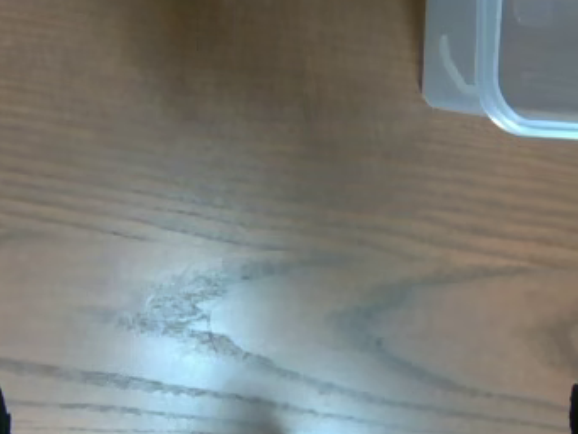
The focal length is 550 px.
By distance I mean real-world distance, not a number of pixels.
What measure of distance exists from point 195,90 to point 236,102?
0.020 m

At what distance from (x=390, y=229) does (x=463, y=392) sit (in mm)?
100

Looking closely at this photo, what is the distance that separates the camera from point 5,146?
25.5cm

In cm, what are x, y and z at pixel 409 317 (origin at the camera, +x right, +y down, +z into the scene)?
(6.3, 5.2, 28.6)

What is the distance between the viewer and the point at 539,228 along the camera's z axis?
11.20 inches

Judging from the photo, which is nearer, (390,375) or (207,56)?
(207,56)

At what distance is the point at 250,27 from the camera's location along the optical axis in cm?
25.5

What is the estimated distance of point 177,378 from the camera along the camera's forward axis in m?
0.281

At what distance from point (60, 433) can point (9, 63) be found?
0.180 metres

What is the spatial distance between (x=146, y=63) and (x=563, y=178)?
0.216m

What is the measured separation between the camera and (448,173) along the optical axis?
0.904ft

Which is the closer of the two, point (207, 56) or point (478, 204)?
point (207, 56)

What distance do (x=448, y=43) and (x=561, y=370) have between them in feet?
0.616

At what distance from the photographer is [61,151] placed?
0.845 ft

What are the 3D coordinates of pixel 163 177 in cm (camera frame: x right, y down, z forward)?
(-5.9, -1.9, 26.4)

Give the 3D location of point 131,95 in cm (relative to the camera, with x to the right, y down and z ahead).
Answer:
(-7.3, -5.6, 25.6)

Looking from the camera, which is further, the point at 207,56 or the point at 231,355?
the point at 231,355

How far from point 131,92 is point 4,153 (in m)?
0.064

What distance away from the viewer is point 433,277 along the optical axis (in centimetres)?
28.4

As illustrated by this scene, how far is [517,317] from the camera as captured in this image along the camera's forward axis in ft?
0.956

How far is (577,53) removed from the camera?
0.270 meters
